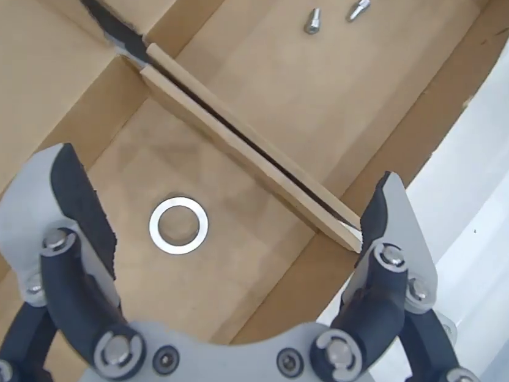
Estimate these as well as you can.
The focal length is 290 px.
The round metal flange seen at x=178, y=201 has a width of 5 centimetres.
